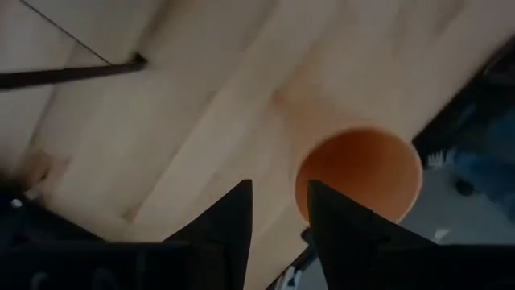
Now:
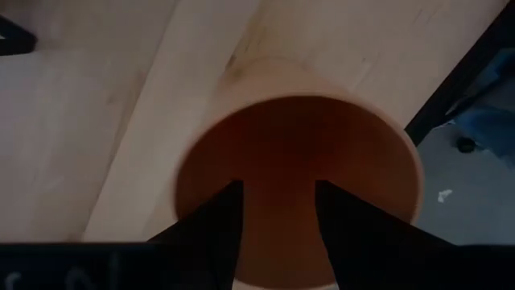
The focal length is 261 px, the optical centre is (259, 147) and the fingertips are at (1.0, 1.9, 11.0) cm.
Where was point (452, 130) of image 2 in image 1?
[453, 174]
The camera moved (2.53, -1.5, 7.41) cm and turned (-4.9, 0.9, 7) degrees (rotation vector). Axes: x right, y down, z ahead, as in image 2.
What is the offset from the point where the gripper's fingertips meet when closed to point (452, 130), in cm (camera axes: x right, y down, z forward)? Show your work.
Match in image 1: (453, 174)
Lens distortion: small
Corrected for the turn = (453, 174) rotated by (4.9, -0.9, -7) degrees = (447, 128)
Parallax in x = 447 - 452 = -5 px, too small to triangulate
Depth by eye ≈ 22.6 cm
Right of the camera ≈ 16.9 cm
Down from the camera ≈ -1.4 cm
Offset = (right, down, depth) - fingertips = (16.9, -1.4, 22.6) - (1.0, 1.9, 11.0) = (15.9, -3.3, 11.6) cm
Is that point where the fingertips would close? no
